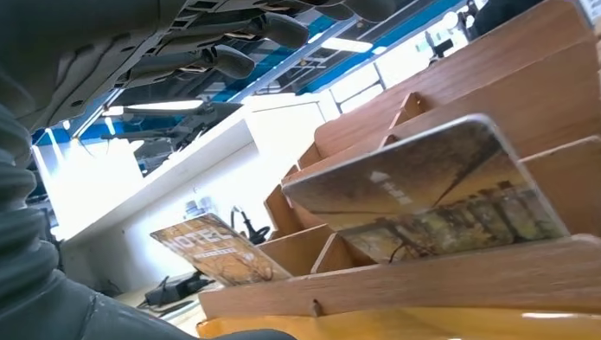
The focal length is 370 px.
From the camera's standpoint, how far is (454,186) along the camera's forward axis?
0.080 metres

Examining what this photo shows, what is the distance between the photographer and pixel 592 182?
10.2cm

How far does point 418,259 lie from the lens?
108 millimetres

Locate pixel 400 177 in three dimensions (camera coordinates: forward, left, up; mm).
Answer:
(82, -22, -2)

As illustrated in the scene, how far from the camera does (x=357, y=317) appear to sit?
4.98 inches

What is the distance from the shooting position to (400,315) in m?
0.114

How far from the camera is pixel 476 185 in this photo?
7.8cm

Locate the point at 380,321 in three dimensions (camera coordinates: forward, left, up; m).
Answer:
(0.120, -0.026, -0.049)

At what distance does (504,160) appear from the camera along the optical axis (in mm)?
70

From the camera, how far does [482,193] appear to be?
0.260ft

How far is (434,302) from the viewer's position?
0.106m
